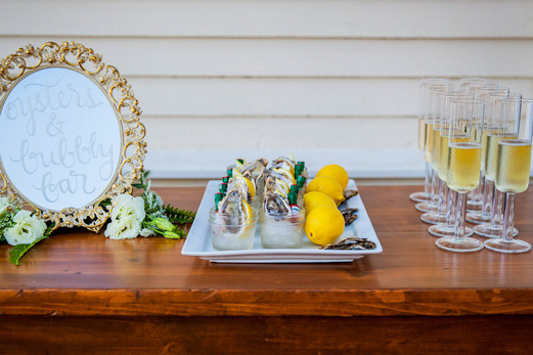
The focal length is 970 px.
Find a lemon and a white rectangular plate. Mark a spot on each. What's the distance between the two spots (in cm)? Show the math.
Lemon: pixel (324, 225), depth ≈ 126.8 cm
White rectangular plate: pixel (278, 256), depth ≈ 125.3 cm
Gap in the image plane ≈ 7.2 cm
Depth gap = 126.8 - 125.3 = 1.5 cm
Straight-line distance = √(gap in the image plane² + depth gap²) = √(7.2² + 1.5²) = 7.4 cm
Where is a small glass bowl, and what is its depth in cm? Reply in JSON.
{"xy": [231, 231], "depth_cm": 126.5}
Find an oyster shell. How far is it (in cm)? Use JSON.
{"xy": [350, 245], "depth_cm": 126.1}
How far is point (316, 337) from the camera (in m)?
1.21
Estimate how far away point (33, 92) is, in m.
1.39
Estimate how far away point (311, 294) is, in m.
1.17
